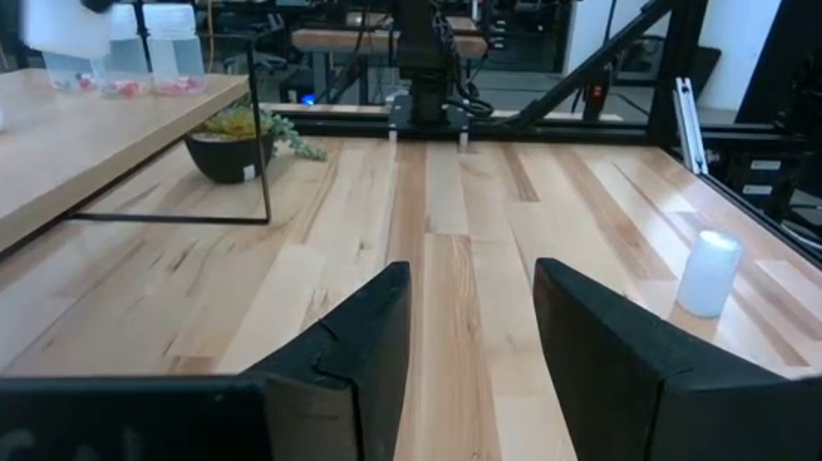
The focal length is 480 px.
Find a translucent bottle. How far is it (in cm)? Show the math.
Location: (176, 58)
Edges: (150, 52), (200, 44)
Size in the image = √((200 − 150)² + (52 − 44)²) = 51 px
Actual size ≈ 3.7 cm
Depth = focal length × actual size / size in the image = 480 × 3.7 / 51 = 34.8 cm
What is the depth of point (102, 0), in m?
0.234
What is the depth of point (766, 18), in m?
3.345
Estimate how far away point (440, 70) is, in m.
0.717
